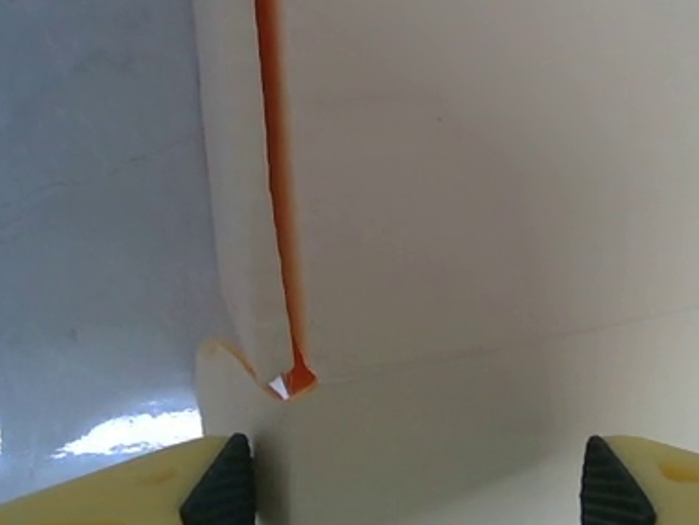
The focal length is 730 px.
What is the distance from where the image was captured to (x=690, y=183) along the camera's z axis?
0.13 metres

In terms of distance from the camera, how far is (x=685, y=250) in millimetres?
137

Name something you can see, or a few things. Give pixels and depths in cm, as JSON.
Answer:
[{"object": "box", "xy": [570, 87], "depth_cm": 12.1}]

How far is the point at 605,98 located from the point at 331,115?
0.05 meters

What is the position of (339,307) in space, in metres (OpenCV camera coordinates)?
(-0.001, 0.007, 0.112)

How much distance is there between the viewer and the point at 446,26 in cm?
11.2

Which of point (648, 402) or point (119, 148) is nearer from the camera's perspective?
point (119, 148)

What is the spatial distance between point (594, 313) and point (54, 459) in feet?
0.31

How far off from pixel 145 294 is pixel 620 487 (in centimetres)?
7.8

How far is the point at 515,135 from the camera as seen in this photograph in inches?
4.68

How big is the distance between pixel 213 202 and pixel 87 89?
25 millimetres

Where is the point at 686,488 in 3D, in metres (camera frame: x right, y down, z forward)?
(0.034, 0.023, 0.072)

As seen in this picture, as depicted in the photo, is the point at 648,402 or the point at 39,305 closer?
the point at 39,305

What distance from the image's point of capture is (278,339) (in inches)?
4.42

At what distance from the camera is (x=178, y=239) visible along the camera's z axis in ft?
0.39

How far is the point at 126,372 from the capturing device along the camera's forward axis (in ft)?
0.40

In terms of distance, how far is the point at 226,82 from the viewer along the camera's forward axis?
0.11m
